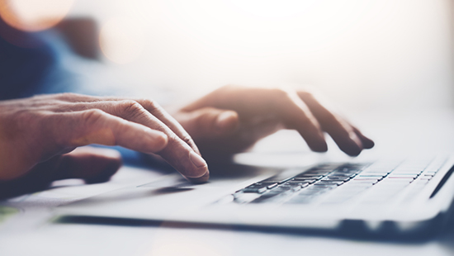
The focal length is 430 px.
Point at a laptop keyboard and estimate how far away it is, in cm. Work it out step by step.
Location: (343, 182)
Edge pixels: (233, 196), (441, 166)
Span in the image = sqrt((441 - 233)**2 + (196 - 166)**2) = 210 px
Physical span ~ 19.0 cm
Distance from the camera = focal length * physical span / span in the image = 430 * 19.0 / 210 = 38.9 cm
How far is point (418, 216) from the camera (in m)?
0.288
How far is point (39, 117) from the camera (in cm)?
44.3
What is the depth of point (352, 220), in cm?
29.9
